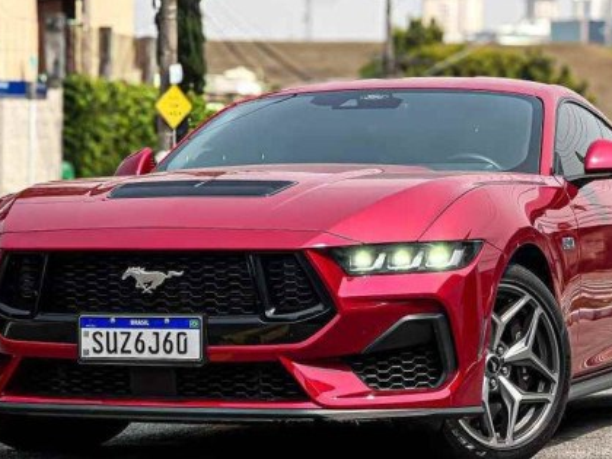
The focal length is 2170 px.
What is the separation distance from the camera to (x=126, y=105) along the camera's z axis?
137ft

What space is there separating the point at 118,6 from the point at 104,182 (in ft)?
135

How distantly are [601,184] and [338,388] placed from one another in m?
2.48

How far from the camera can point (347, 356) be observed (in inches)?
287

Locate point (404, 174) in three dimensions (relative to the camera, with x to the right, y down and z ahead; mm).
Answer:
(369, -208, 8123)

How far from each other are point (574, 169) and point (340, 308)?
2304mm

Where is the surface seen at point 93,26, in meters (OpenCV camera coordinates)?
(-4.50, -4.30, 45.93)

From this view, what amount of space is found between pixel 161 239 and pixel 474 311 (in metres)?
1.10

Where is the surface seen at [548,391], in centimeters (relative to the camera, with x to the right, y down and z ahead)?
(91, 60, 811)

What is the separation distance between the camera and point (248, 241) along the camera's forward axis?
7286 millimetres

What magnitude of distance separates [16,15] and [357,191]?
3380 centimetres

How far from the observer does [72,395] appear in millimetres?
7566

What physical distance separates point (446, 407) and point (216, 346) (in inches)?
32.0

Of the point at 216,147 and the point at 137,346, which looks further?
the point at 216,147

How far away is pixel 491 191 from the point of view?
7.90m

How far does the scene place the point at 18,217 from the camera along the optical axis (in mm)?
7841

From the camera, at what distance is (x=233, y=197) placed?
7581mm

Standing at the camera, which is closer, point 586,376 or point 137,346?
point 137,346

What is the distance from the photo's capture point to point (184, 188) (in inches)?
307

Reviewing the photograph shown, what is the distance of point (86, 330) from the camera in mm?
7450

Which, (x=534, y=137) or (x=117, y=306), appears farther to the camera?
(x=534, y=137)
